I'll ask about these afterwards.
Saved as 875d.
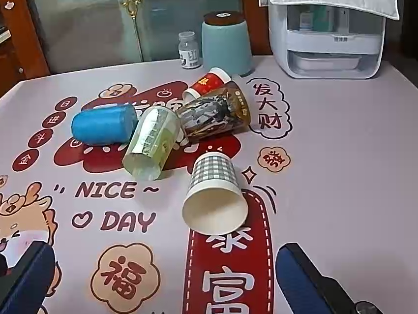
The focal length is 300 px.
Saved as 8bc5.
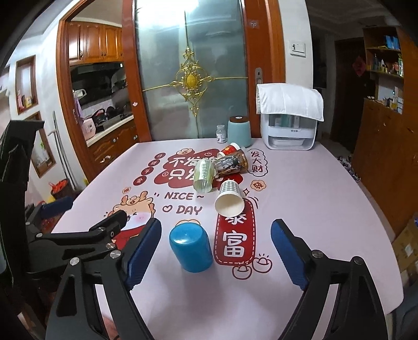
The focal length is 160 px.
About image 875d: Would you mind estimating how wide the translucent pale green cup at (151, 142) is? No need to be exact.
0.06 m.
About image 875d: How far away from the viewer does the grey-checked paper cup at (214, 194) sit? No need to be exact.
0.33 m.
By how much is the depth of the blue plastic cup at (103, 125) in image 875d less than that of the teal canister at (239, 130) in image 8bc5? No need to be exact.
0.20 m.
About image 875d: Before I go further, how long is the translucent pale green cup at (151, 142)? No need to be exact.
0.12 m.
